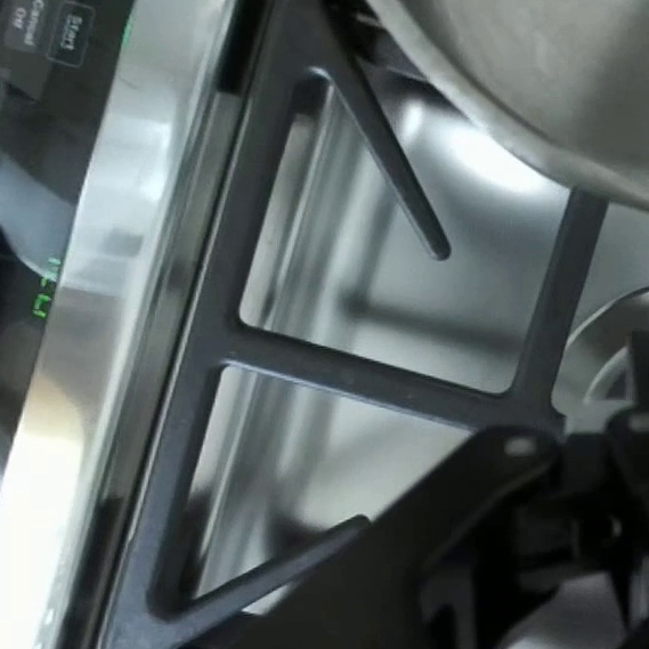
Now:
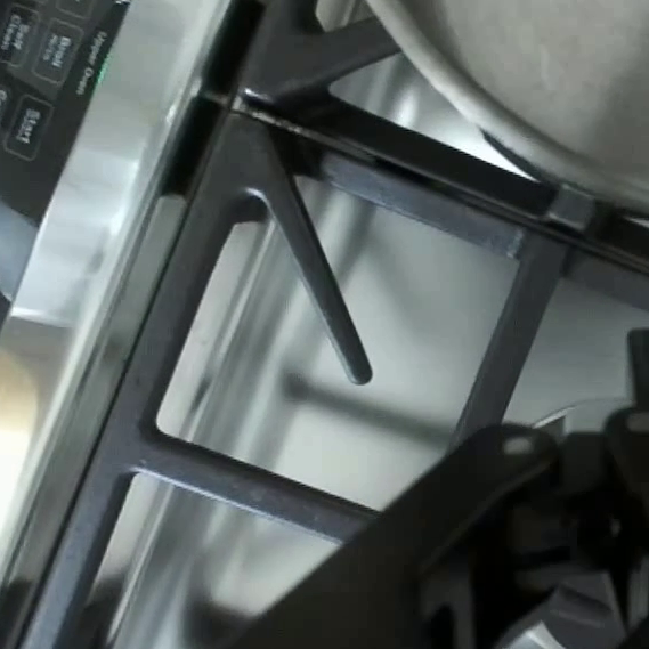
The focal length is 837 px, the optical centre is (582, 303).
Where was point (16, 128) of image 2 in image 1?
[58, 35]
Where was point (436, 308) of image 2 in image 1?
[498, 192]
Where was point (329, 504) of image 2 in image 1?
[420, 383]
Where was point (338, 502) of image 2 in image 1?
[428, 381]
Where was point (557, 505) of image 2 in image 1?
on the gripper
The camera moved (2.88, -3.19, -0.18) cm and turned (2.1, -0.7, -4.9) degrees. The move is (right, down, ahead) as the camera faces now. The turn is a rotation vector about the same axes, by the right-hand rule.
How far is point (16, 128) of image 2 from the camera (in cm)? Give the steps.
Match in image 1: (58, 35)
Lens distortion: small
Corrected for the turn = (58, 35) rotated by (-2.1, 0.7, 4.9) degrees = (101, 28)
Shift in y = 28 - 128 = -100 px
Pixels from centre = 28 - 303 = -275 px
Depth = (focal length × move down - pixels from centre × move ahead) / shift = (837 × (-3.19) - (-275) × (-0.18)) / (-100) = (-2670.03 - 49.5) / (-100) = -2719.53 / (-100) = 27.2 cm
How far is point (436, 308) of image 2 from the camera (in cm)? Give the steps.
Match in image 1: (498, 192)
Lens distortion: small
Corrected for the turn = (498, 192) rotated by (-2.1, 0.7, 4.9) degrees = (517, 217)
Shift in y = 217 - 308 = -91 px
Pixels from centre = 217 - 303 = -86 px
Depth = (focal length × move down - pixels from centre × move ahead) / shift = (837 × (-3.19) - (-86) × (-0.18)) / (-91) = (-2670.03 - 15.48) / (-91) = -2685.51 / (-91) = 29.5 cm
